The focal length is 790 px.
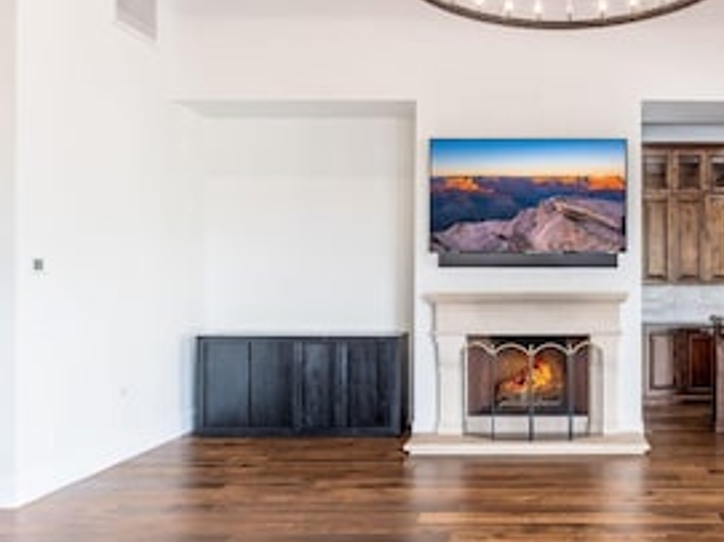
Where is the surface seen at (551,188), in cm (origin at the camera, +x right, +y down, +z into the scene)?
(155, -68, 631)

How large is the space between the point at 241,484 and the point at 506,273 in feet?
8.55

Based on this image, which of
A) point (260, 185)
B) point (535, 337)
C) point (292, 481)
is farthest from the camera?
point (260, 185)

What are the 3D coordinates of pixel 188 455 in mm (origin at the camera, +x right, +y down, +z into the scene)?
(-1221, 1375, 6371)

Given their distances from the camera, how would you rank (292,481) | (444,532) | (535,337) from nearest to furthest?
1. (444,532)
2. (292,481)
3. (535,337)

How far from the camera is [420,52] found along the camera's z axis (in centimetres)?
663

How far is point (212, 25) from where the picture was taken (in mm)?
6995

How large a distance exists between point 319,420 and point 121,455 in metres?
1.53

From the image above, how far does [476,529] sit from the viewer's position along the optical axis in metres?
4.11

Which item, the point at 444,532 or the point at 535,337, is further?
the point at 535,337

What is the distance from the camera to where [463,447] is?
6.09 metres

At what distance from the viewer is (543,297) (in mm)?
6251

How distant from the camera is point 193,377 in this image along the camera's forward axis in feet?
24.2

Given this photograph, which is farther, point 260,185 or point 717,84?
point 260,185

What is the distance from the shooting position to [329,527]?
4348 millimetres

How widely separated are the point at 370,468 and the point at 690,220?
4878 mm

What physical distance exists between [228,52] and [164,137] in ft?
2.87

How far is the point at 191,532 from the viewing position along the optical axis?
4399mm

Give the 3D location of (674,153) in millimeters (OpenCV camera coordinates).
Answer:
(3495, -1326, 8397)

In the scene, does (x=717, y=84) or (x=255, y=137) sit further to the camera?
(x=255, y=137)

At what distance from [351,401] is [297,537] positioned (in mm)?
2730

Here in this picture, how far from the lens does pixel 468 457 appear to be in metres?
5.89

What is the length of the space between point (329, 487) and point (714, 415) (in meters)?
3.53
